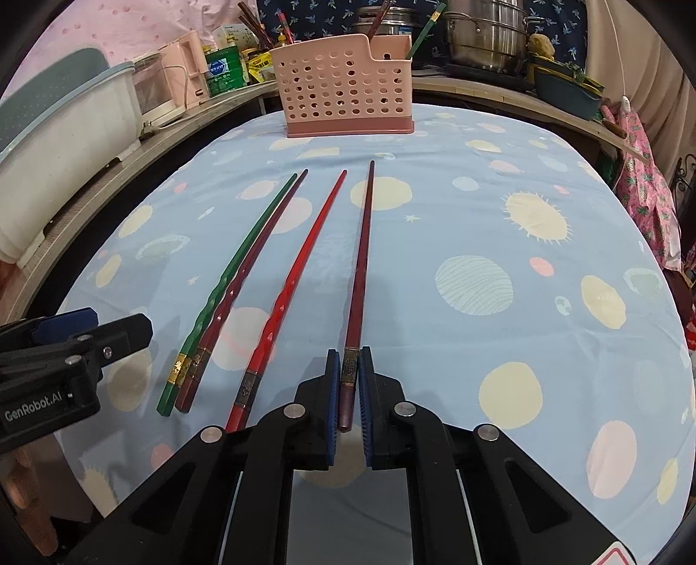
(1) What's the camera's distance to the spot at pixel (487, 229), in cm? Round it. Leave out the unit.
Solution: 18
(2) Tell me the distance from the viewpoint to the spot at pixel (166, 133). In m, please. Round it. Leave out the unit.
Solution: 0.35
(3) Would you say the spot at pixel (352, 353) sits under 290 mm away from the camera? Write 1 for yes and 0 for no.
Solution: 1
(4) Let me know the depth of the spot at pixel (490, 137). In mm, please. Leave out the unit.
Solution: 298
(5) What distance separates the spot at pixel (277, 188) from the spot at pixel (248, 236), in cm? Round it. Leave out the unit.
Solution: 7
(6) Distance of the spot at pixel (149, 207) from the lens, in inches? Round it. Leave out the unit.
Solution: 11
